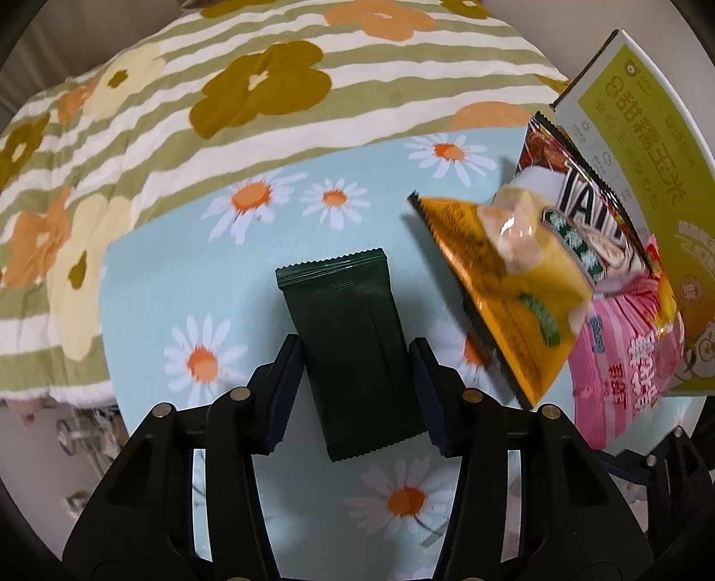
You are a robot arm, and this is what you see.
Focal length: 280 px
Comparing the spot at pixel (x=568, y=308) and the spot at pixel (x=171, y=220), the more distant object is the spot at pixel (x=171, y=220).
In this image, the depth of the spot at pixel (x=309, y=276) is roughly 112 mm.
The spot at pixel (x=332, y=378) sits 110 mm from the camera.
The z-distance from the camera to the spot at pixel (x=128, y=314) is 123 mm.
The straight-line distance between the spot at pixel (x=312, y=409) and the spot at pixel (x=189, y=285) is 93 mm.
